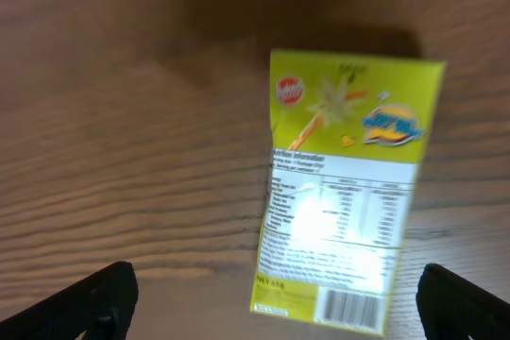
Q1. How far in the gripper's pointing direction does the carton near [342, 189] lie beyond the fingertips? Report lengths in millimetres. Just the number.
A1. 62

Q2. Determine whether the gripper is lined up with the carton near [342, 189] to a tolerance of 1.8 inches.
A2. yep

